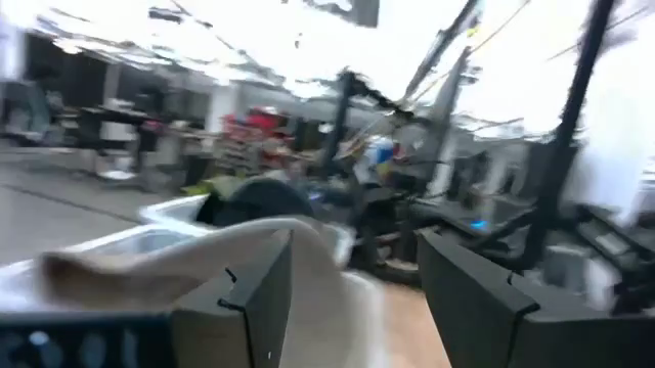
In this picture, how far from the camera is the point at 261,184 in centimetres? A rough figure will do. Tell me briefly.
It's about 37 cm away.
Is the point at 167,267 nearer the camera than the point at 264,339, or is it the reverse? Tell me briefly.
Closer: the point at 264,339
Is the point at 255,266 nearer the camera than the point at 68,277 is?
yes
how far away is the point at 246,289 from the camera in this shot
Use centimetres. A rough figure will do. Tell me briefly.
It's 7 cm away.
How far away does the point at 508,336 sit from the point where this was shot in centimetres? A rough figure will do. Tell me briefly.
Somewhere near 6 cm.
